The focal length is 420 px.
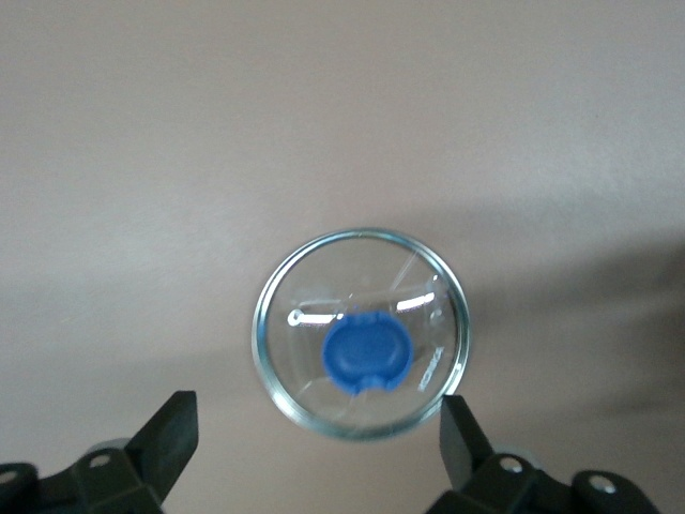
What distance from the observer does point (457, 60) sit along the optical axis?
0.324 m

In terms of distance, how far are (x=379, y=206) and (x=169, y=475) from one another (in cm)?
24.4

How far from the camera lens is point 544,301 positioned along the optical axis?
1.103 ft

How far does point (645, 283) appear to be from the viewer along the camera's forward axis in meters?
0.336

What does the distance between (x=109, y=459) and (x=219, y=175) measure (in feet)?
0.832

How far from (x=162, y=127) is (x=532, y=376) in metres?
0.359

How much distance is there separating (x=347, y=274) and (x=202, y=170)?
0.461 ft

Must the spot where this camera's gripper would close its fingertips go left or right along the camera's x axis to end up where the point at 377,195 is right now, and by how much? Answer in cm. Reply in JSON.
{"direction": "right", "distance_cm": 3.5}

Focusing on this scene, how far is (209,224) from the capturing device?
32.9cm

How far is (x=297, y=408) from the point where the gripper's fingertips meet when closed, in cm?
18.5

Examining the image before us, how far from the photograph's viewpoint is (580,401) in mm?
341

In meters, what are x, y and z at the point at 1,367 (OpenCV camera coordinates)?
(-0.278, 0.086, 0.332)

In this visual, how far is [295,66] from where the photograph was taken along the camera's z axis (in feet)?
1.060

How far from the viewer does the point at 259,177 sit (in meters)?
0.327

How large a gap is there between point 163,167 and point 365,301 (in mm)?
192

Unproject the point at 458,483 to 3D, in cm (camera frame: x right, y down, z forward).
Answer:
(3.4, 6.7, 12.4)

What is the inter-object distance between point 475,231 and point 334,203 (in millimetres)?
115

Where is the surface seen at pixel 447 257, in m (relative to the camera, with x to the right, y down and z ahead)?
(0.082, -0.003, 0.333)

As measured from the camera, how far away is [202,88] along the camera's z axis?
0.323 meters

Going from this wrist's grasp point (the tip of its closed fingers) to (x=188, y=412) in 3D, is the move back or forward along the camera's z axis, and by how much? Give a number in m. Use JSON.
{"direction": "back", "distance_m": 0.020}

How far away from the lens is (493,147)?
329 mm

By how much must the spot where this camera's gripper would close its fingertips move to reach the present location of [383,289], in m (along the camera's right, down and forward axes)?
(0.041, -0.040, 0.169)
